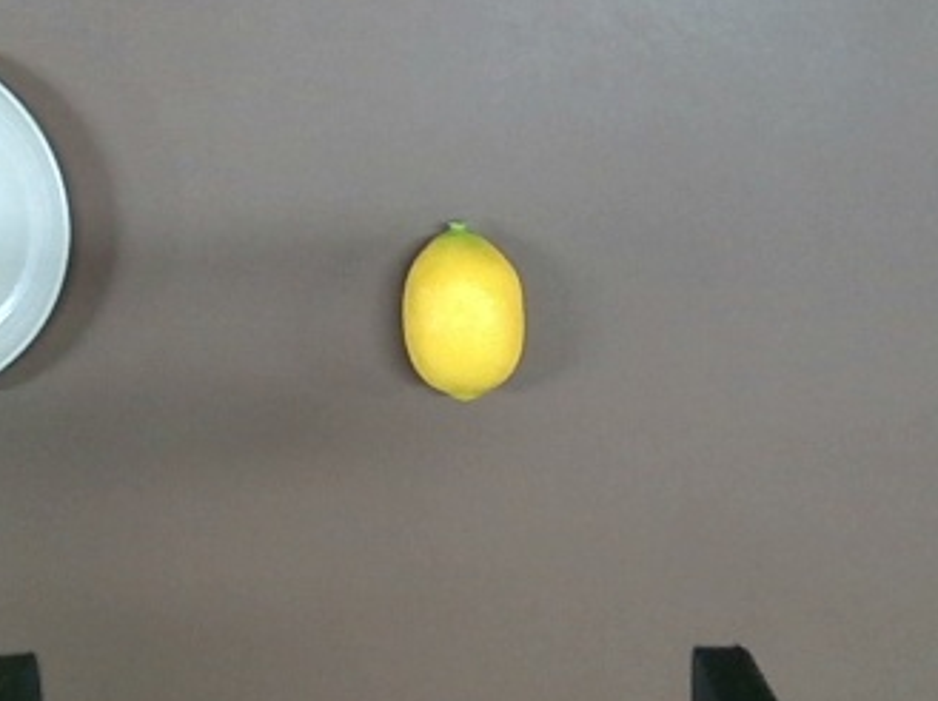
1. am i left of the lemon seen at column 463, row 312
yes
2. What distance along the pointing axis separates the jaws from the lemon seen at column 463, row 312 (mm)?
The along-axis distance from the fingertips to the lemon seen at column 463, row 312 works out to 385 millimeters.
